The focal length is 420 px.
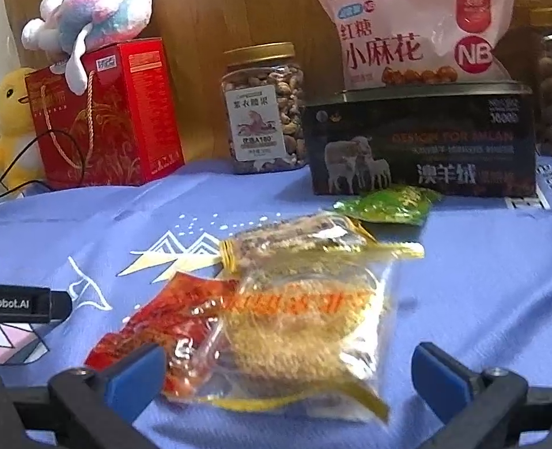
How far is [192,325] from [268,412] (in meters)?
0.066

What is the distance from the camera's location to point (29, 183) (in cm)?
62.6

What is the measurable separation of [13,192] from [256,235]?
556 millimetres

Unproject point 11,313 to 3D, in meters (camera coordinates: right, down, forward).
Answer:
(-0.132, 0.043, 0.182)

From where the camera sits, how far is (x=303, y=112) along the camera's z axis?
37.3 cm

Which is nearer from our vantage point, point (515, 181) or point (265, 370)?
point (265, 370)

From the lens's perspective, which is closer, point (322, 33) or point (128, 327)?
point (128, 327)

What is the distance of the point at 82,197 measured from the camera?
0.510 meters

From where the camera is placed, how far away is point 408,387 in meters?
0.157

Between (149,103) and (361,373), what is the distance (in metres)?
0.499

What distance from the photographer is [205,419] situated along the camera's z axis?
0.160 m

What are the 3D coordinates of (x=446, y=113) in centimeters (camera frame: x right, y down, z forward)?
(13.4, -8.9, 31.4)

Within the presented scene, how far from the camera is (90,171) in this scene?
569 millimetres

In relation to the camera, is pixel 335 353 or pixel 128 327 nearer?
pixel 335 353

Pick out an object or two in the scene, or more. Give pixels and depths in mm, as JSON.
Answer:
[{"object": "red packet", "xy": [171, 320], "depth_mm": 213}, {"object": "golden packet", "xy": [304, 332], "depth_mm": 167}]

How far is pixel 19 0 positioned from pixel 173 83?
39.5 centimetres

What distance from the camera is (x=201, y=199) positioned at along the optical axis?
428 mm

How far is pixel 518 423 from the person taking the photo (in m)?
0.071
